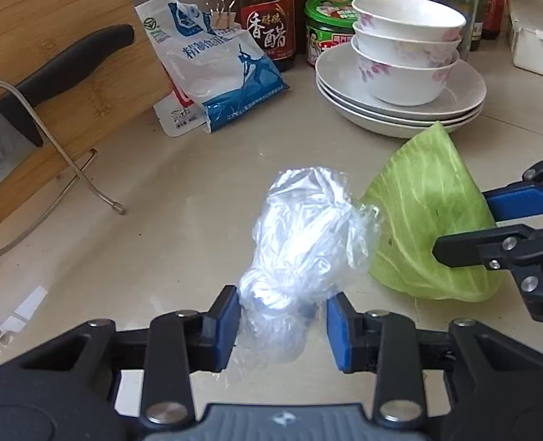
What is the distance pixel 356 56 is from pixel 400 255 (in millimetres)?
290

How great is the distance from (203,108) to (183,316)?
0.316 m

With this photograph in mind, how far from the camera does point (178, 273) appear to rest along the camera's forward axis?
26.9 centimetres

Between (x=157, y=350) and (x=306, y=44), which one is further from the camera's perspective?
(x=306, y=44)

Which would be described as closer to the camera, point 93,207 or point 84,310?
point 84,310

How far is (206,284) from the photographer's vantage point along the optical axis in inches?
10.31

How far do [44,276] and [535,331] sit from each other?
1.157ft

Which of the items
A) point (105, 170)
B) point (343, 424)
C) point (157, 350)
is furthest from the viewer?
point (105, 170)

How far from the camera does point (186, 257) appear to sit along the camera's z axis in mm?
279

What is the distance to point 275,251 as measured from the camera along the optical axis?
14.8 cm

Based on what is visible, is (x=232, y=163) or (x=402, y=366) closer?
(x=402, y=366)

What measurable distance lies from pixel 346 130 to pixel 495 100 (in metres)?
0.215

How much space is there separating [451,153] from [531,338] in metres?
0.140

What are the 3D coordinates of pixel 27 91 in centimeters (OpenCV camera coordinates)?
(-16.8, -8.6, 22.6)

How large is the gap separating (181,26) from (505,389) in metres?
0.413

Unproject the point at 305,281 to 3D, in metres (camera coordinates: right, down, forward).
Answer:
(0.012, 0.022, 0.142)

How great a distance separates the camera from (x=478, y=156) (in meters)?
0.344

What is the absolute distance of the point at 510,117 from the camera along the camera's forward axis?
397 millimetres

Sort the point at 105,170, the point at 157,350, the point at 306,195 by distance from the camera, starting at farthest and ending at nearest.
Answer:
the point at 105,170, the point at 306,195, the point at 157,350

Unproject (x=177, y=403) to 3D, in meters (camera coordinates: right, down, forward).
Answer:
(-0.016, 0.032, 0.063)

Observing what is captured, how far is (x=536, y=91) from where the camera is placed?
447 mm

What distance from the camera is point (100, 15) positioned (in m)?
0.281

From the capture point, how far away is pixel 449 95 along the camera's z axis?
1.224 ft
